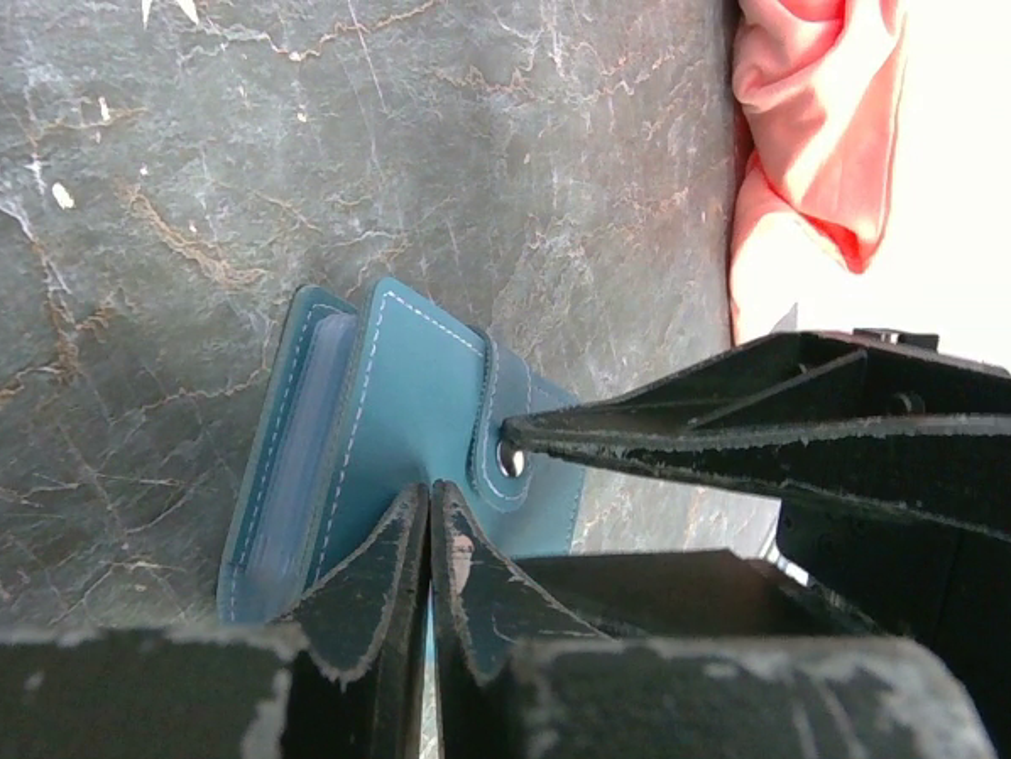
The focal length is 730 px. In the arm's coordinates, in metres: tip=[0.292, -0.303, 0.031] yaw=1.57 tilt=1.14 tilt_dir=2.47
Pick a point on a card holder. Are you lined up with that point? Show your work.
Card holder: pixel (408, 408)
Going straight down, the gripper lands at: (333, 485)
Offset right in the image ≈ -0.004 m
Offset up in the image ≈ 0.019 m
Image right, in the arm's axes = (cos(yaw), sin(yaw)) = (cos(1.57), sin(1.57)) = (0.001, 1.000)
Image up, in the arm's axes = (-sin(yaw), cos(yaw)) = (-1.000, 0.001)
Move = offset right × image right + offset up × image up = -0.004 × (0.001, 1.000) + 0.019 × (-1.000, 0.001) = (-0.019, -0.004) m
New position = tip + move = (0.292, -0.303) + (-0.019, -0.004) = (0.273, -0.307) m
Distance to move = √((-0.019)² + (-0.004)²) = 0.019 m
Lined up (within 0.02 m)? 0.019 < 0.02, so yes
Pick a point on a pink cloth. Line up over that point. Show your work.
Pink cloth: pixel (814, 137)
Going straight down, the gripper lands at: (333, 485)
Offset right in the image ≈ 0.306 m
Offset up in the image ≈ 0.136 m
Image right, in the arm's axes = (cos(yaw), sin(yaw)) = (cos(1.57), sin(1.57)) = (0.001, 1.000)
Image up, in the arm's axes = (-sin(yaw), cos(yaw)) = (-1.000, 0.001)
Move = offset right × image right + offset up × image up = 0.306 × (0.001, 1.000) + 0.136 × (-1.000, 0.001) = (-0.136, 0.306) m
New position = tip + move = (0.292, -0.303) + (-0.136, 0.306) = (0.156, 0.003) m
Distance to move = √((-0.136)² + 0.306²) = 0.335 m
Lined up already (within 0.02 m)? 0.335 ≥ 0.02, so no
